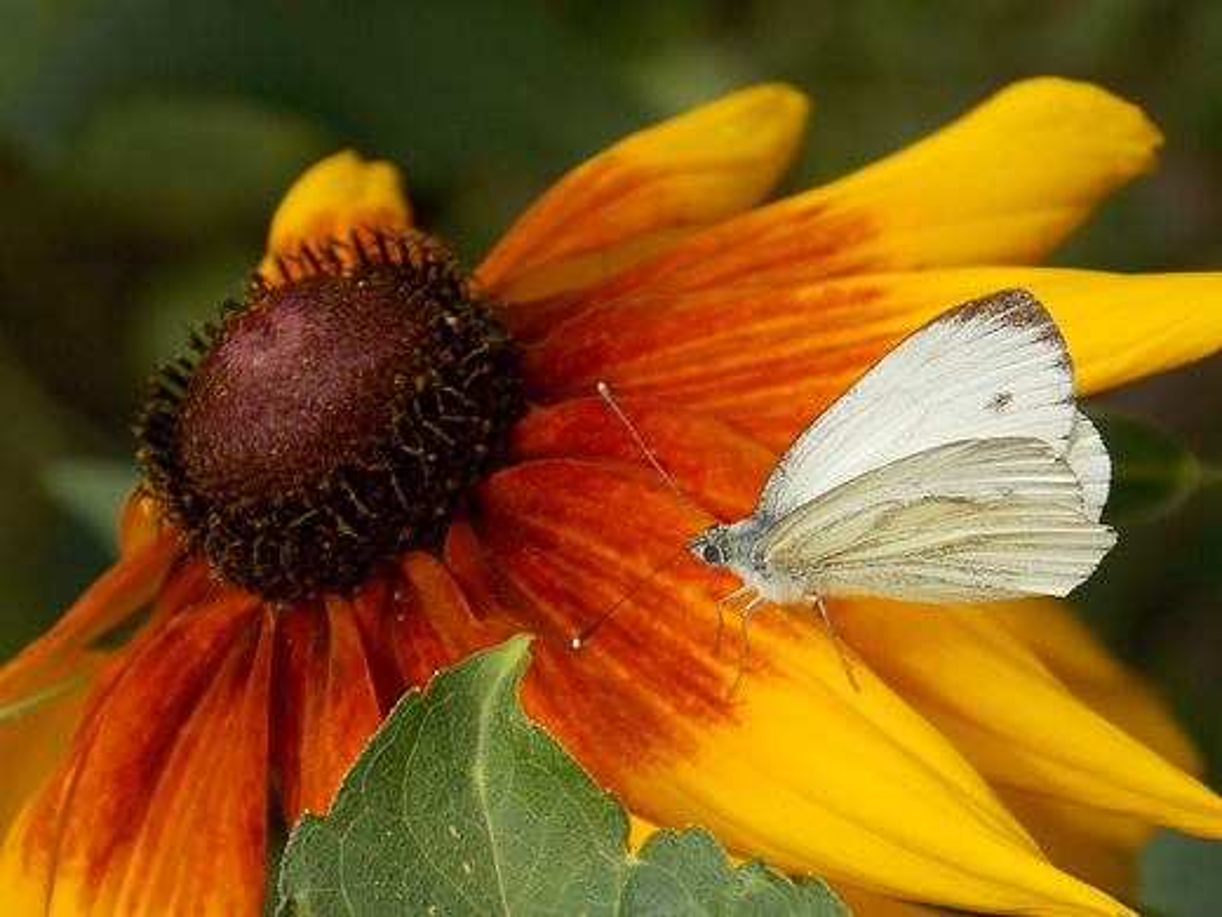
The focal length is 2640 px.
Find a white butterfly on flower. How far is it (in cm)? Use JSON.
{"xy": [931, 478], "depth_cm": 16.5}
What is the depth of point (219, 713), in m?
0.177
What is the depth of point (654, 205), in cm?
19.4
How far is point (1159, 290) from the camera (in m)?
0.168
